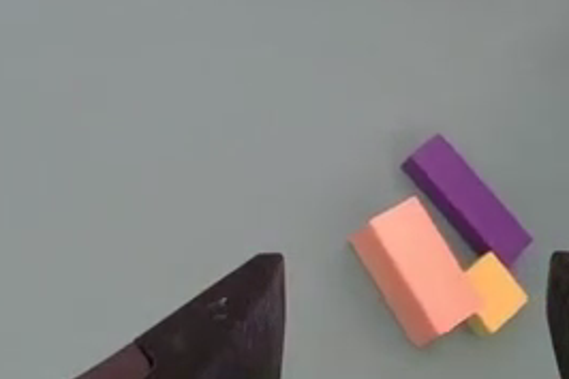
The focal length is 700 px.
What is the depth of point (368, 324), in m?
0.327
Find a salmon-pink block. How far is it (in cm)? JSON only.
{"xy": [407, 266], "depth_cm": 31.5}
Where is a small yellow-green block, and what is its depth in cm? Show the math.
Position in the image: (495, 294)
Opposite edges: (466, 269), (508, 321)
Apparent size = sqrt((508 - 466)^2 + (321 - 269)^2) = 67 px
Physical size ≈ 3.3 cm
Depth = focal length * physical size / apparent size = 700 * 3.3 / 67 = 34.5 cm
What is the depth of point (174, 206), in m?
0.318
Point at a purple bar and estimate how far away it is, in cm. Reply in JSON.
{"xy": [469, 198], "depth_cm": 36.0}
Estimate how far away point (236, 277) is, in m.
0.097
